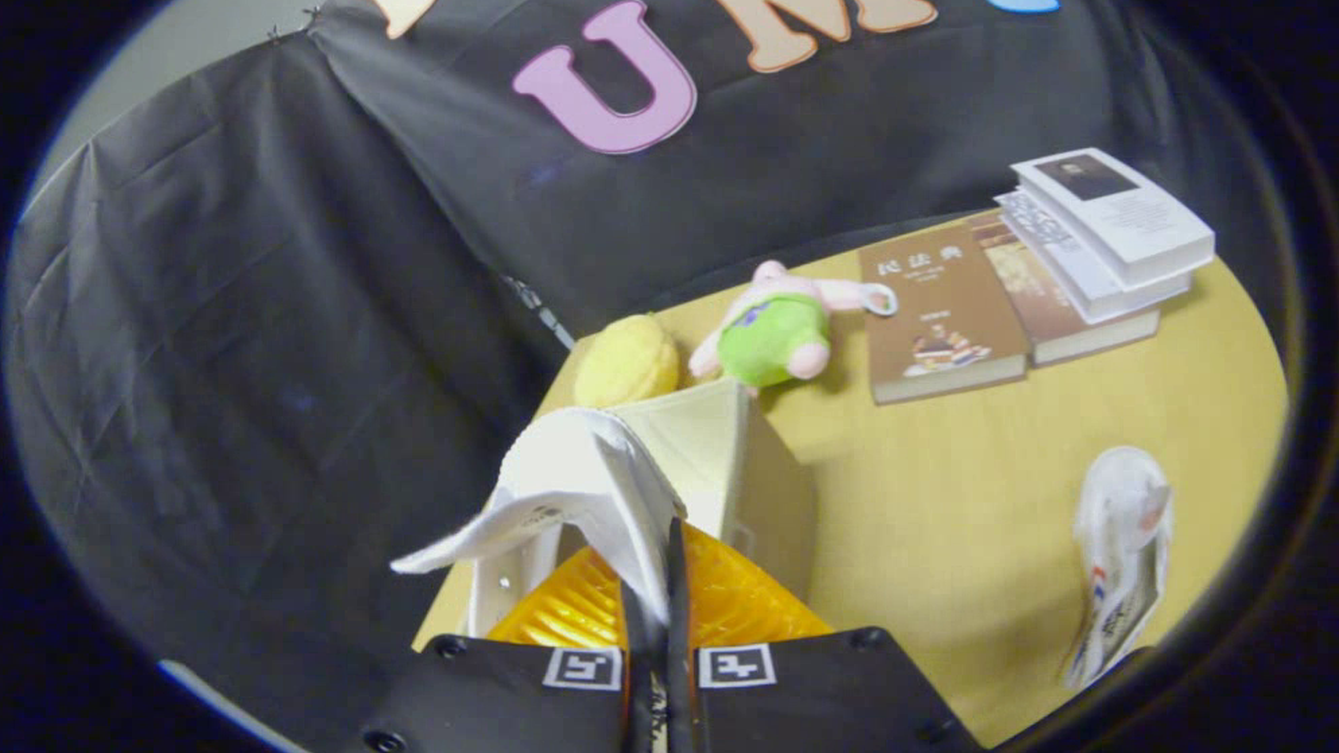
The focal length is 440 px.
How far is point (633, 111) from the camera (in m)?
0.69
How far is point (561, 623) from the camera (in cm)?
8.2
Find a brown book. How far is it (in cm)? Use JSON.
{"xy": [943, 314], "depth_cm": 40.5}
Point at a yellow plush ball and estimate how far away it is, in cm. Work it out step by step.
Position in the image: (625, 363)
Edge pixels: (578, 370), (677, 350)
Span in the image = sqrt((677 - 578)**2 + (370 - 350)**2) = 101 px
True span ~ 15.3 cm
Distance = focal length * true span / span in the image = 440 * 15.3 / 101 = 66.7 cm
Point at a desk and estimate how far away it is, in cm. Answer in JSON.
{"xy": [971, 489], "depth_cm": 29.0}
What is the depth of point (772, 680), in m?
0.05
